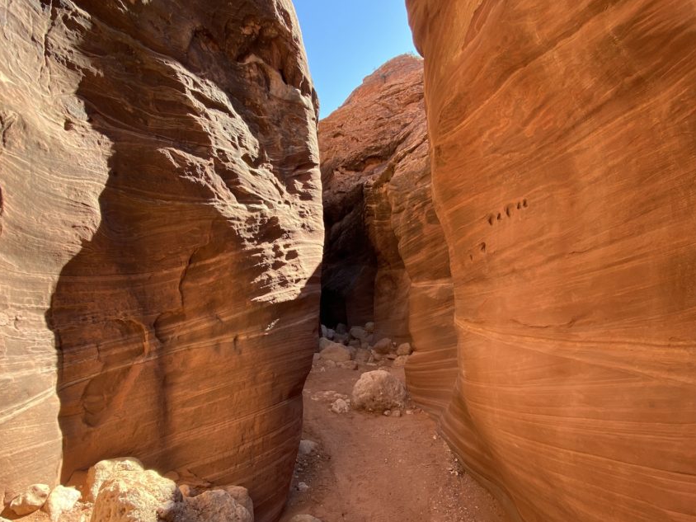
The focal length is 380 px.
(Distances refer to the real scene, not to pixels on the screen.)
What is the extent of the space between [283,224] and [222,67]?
2218mm

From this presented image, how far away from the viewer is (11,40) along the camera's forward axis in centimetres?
297

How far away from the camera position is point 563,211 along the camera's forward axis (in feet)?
10.4

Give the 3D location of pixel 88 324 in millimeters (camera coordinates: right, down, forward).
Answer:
(-2432, 596, 3361)

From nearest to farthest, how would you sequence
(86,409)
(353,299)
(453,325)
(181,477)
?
(86,409) < (181,477) < (453,325) < (353,299)

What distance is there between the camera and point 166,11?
14.2 feet

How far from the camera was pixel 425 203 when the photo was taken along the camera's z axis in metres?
9.02

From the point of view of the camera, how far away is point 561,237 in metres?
3.18

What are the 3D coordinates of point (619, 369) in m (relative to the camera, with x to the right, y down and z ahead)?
(1.88, 0.76, 2.71)

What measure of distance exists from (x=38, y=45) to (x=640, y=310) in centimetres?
519

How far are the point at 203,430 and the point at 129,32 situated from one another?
441cm

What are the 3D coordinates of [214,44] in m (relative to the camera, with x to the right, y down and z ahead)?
(-1.76, -2.83, 4.98)

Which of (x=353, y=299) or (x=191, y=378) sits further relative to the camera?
(x=353, y=299)

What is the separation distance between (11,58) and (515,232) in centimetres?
456

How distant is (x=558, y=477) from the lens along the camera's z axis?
10.2 ft

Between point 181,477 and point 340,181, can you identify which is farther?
point 340,181

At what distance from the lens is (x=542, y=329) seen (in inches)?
131

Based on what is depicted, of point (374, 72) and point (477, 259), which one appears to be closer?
point (477, 259)

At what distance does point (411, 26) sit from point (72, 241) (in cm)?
501

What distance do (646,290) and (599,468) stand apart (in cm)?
132

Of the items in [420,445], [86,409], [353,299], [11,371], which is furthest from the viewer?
[353,299]

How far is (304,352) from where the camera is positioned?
5.28 m

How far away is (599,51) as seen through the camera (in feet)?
8.99
